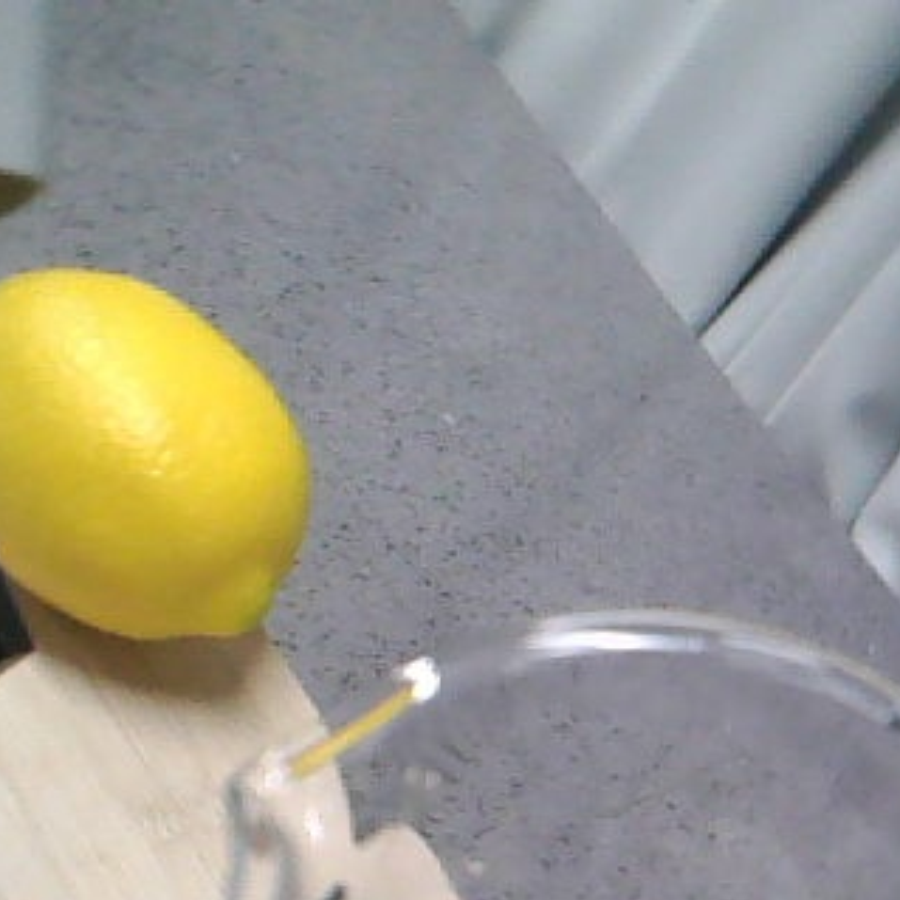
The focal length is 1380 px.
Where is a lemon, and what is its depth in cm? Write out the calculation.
Location: (125, 458)
Edge pixels: (46, 595), (190, 308)
Span in the image = sqrt((190 - 46)**2 + (595 - 308)**2) = 321 px
Actual span ~ 6.6 cm
Depth = focal length * actual span / span in the image = 1380 * 6.6 / 321 = 28.4 cm
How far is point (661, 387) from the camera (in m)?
0.589
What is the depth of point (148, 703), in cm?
30.0
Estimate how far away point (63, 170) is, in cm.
43.2
